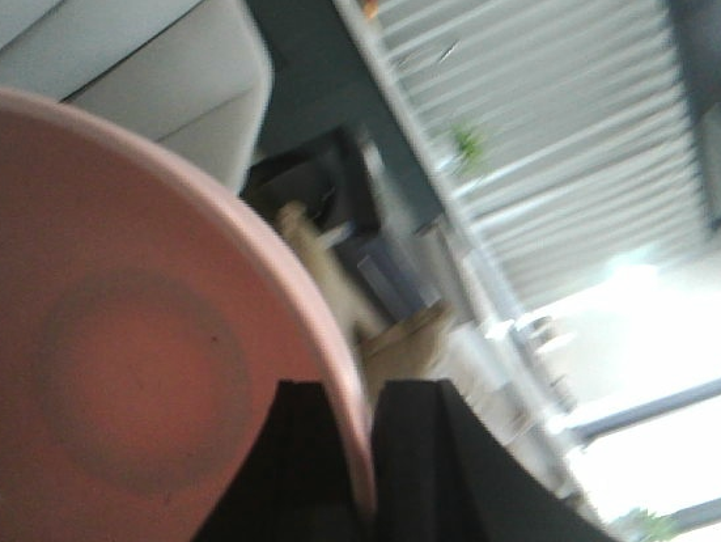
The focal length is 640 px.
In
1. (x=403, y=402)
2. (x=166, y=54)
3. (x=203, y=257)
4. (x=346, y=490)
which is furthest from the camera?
(x=166, y=54)

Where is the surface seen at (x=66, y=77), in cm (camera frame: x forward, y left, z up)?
(95.5, 43.8, 28.7)

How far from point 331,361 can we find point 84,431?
0.292 ft

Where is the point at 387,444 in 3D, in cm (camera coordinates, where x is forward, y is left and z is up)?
(9.6, -0.4, -2.5)

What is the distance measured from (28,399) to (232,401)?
0.163 feet

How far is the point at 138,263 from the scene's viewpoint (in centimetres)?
14.4

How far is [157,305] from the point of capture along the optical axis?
14.9 cm

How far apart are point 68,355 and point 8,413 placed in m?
0.019

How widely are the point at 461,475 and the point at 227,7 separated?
1029mm

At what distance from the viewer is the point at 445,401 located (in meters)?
0.104

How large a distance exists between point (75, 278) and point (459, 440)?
10.0 centimetres

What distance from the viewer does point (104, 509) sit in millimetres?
155

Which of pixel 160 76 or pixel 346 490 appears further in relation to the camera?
pixel 160 76

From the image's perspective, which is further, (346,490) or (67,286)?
(67,286)

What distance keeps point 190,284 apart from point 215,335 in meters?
0.014

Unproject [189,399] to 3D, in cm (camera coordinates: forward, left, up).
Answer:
(15.3, 4.1, -3.0)

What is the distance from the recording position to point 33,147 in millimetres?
119

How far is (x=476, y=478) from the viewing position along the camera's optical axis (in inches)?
3.26

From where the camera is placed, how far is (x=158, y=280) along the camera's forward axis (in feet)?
0.478

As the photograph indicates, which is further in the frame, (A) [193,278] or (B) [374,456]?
(A) [193,278]

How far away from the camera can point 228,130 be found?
3.360 feet

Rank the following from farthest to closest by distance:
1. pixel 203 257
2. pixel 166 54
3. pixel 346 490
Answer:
pixel 166 54 → pixel 203 257 → pixel 346 490

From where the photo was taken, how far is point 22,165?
124mm
